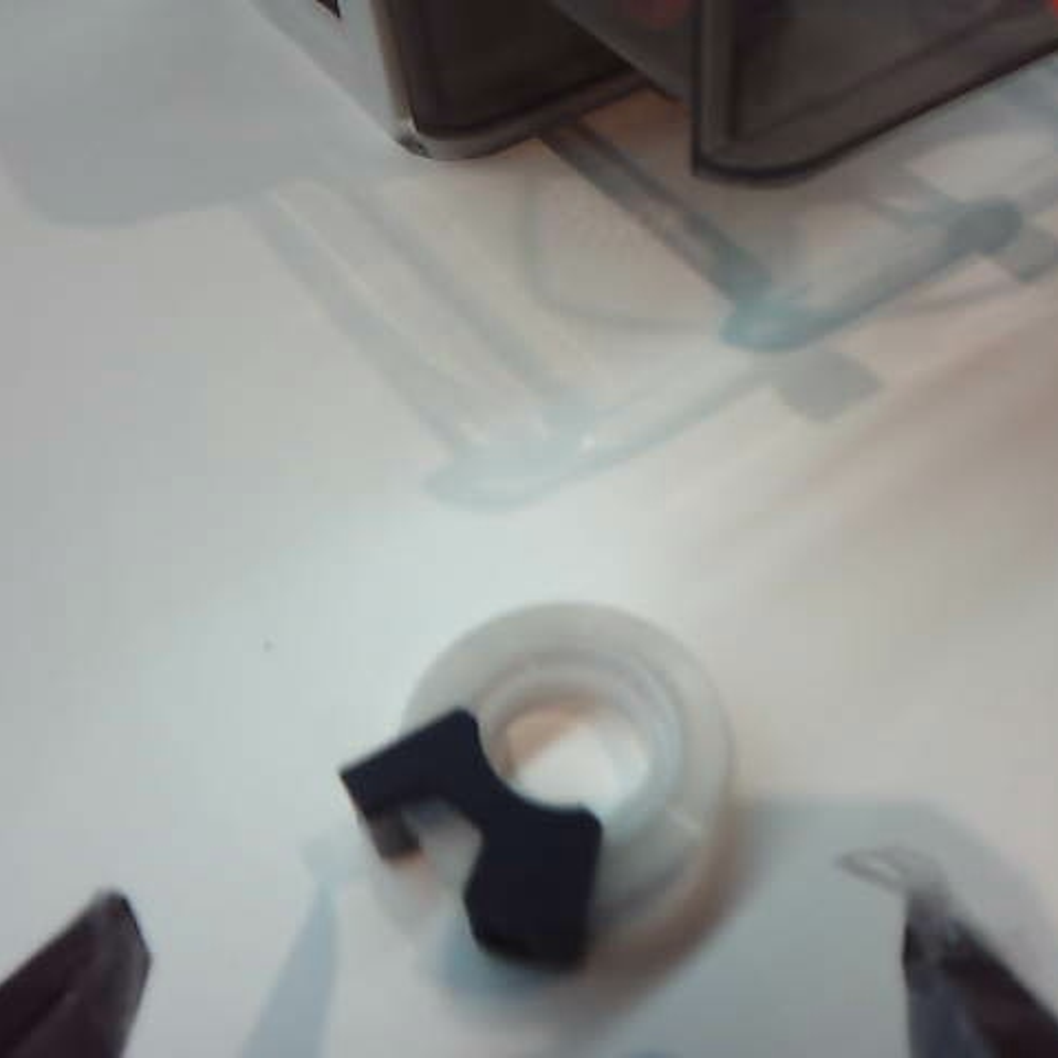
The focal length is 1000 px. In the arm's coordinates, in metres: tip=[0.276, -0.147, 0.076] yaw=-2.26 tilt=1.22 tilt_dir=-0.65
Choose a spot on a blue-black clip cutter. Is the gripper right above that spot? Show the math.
Blue-black clip cutter: at (532, 878)
Spot straight below the gripper: below the picture
Gap right in the picture ≈ -0.005 m
Gap up in the picture ≈ 0.018 m
Picture right, in the arm's axes = (cos(yaw), sin(yaw)) = (cos(-2.26), sin(-2.26)) = (-0.636, -0.772)
Picture up, in the arm's axes = (-sin(yaw), cos(yaw)) = (0.772, -0.636)
Move = gap right × picture right + gap up × picture up = -0.005 × (-0.636, -0.772) + 0.018 × (0.772, -0.636) = (0.017, -0.008) m
Target = tip + move = (0.276, -0.147) + (0.017, -0.008) = (0.293, -0.155) m
Length of the move = √(0.017² + (-0.008)²) = 0.019 m
Lined up (within 0.02 m)? 0.019 < 0.02, so yes
